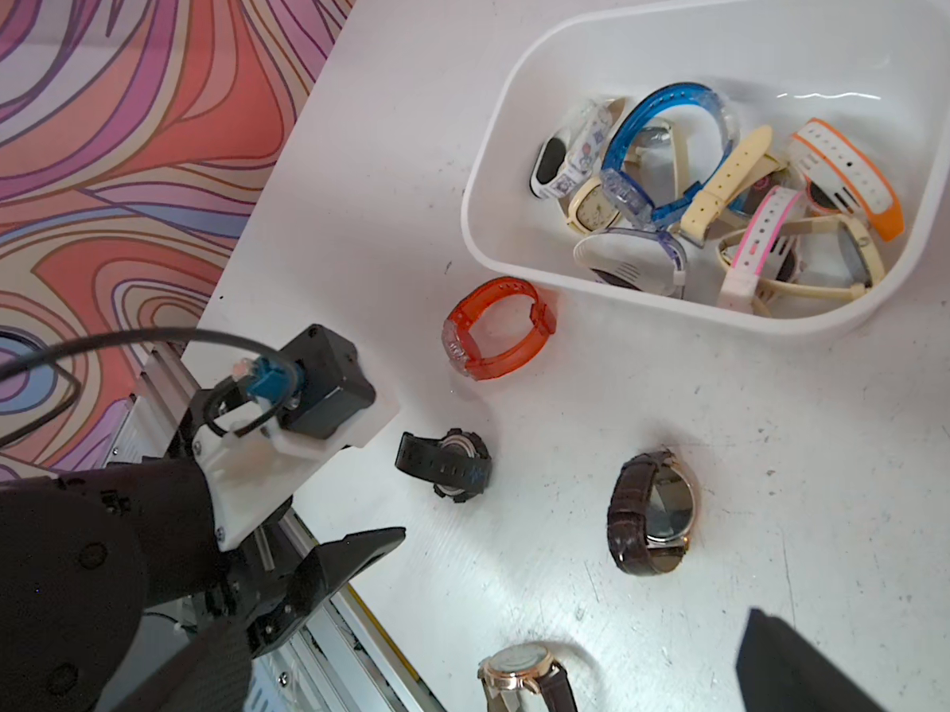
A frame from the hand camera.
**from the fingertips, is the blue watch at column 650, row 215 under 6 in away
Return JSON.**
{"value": false}

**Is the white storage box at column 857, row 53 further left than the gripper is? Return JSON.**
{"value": false}

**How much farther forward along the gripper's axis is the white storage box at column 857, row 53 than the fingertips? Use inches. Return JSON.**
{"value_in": 9.9}

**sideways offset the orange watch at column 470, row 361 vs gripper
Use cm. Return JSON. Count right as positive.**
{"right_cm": -2.6}

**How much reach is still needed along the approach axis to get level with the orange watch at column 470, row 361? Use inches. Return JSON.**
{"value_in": 10.4}

